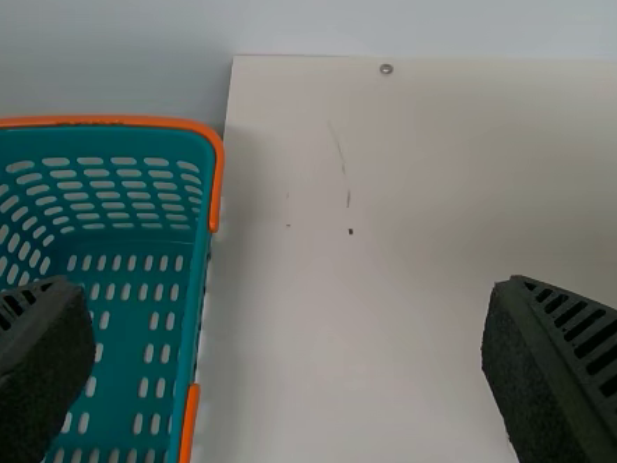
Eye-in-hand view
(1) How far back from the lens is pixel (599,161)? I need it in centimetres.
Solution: around 53.5 centimetres
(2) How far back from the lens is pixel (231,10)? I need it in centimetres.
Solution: around 56.9 centimetres
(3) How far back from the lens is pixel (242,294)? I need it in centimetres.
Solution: around 47.6 centimetres
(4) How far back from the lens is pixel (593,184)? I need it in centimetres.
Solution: around 52.2 centimetres
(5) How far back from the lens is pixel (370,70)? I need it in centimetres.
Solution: around 60.0 centimetres
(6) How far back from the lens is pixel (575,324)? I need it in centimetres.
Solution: around 9.3 centimetres
